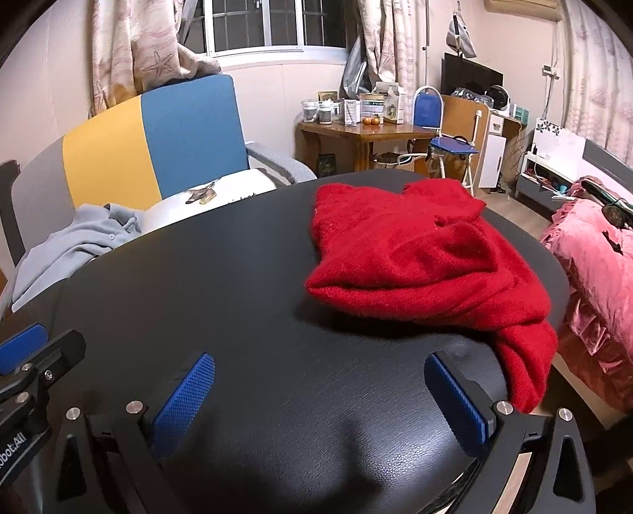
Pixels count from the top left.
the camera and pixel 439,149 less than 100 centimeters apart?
no

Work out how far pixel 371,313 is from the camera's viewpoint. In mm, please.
I'd say 222 millimeters.

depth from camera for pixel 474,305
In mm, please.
The depth is 213 millimeters.

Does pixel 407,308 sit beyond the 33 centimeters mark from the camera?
no

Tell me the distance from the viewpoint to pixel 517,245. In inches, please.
Roughly 13.9 inches from the viewpoint.

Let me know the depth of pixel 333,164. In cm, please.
Roughly 142.3 centimeters from the viewpoint.

